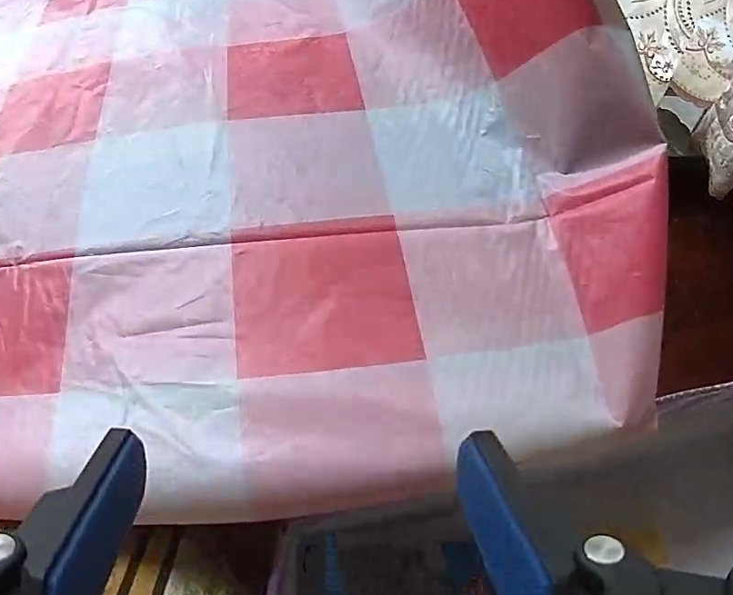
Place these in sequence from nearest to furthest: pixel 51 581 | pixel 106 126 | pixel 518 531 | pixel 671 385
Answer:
pixel 51 581, pixel 518 531, pixel 106 126, pixel 671 385

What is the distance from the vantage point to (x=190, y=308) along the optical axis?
0.171 metres

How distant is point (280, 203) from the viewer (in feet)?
0.637

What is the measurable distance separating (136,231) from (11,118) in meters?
0.105

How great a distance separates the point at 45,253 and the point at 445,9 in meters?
0.195

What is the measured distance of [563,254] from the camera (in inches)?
7.42

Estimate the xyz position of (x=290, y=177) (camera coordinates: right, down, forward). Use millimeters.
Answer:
(-27, -44, 200)

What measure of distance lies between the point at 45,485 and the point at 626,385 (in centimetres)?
18.1

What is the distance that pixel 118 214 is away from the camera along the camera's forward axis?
0.187 m

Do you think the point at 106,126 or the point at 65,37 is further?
the point at 65,37

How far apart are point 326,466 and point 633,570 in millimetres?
93

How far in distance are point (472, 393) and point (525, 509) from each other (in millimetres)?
74

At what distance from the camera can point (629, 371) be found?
0.168 meters

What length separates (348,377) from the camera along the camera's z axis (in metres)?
0.163

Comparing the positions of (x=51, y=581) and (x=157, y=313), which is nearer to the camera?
(x=51, y=581)

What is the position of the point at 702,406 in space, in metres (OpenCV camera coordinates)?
(0.147, 0.047, 0.209)

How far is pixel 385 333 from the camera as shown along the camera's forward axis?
17.2 cm

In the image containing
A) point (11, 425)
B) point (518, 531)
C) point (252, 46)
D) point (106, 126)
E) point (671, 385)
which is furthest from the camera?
point (671, 385)

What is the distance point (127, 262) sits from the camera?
178mm

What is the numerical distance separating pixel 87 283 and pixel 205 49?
132 mm

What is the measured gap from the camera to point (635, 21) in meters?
0.818

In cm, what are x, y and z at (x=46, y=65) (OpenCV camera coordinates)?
(-15.8, -11.8, 23.1)

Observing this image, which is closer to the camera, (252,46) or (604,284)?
(604,284)
